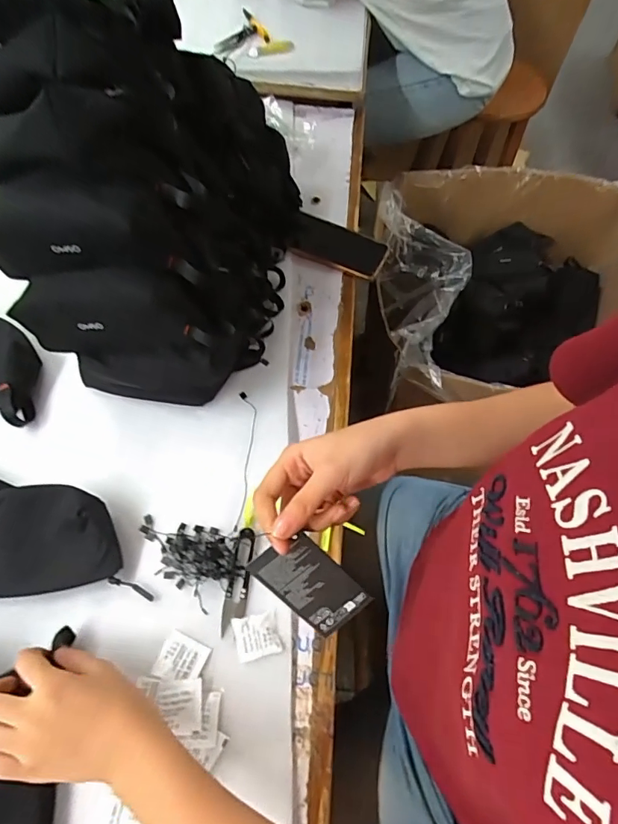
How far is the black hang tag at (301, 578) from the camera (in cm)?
33.9
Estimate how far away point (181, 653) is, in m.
0.427
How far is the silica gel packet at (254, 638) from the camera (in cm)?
43.9
